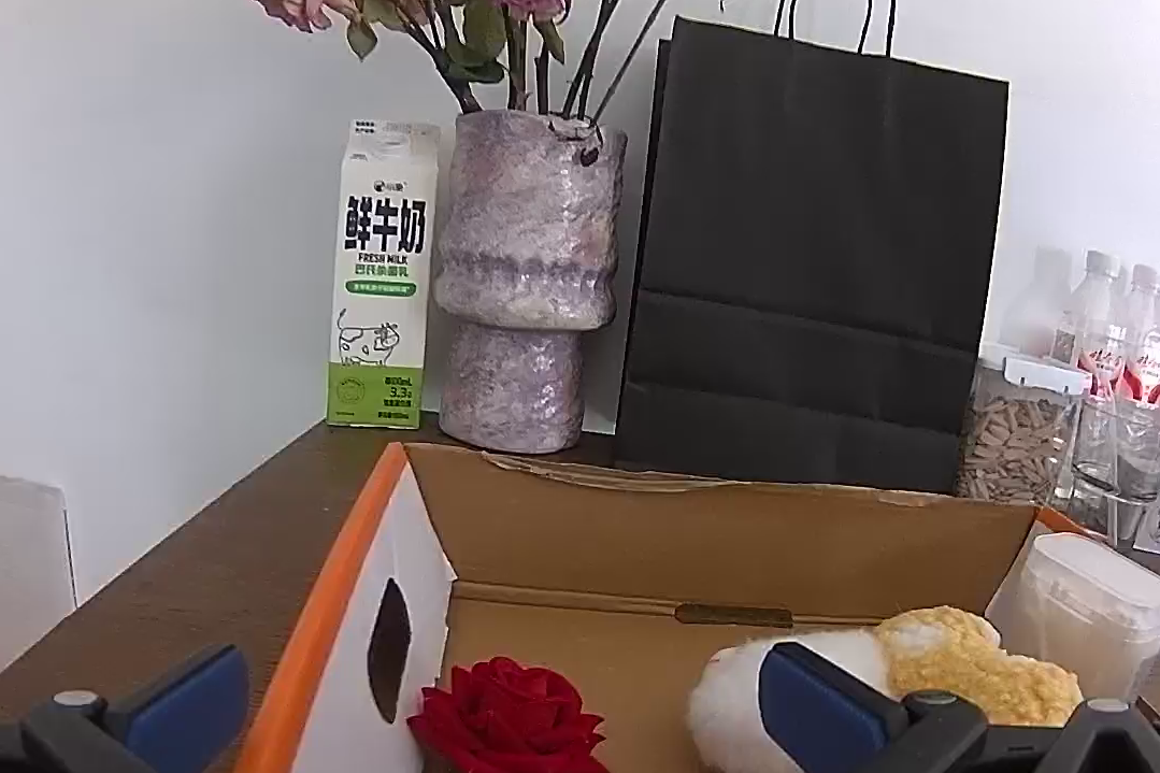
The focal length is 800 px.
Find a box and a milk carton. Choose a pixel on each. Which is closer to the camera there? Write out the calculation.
Box: pixel (739, 529), depth: about 35.1 cm
Milk carton: pixel (381, 282), depth: about 58.1 cm
Depths: 35.1 < 58.1
Closer to the camera: box
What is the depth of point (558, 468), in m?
0.349
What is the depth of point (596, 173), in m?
0.527
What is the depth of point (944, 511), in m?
0.346
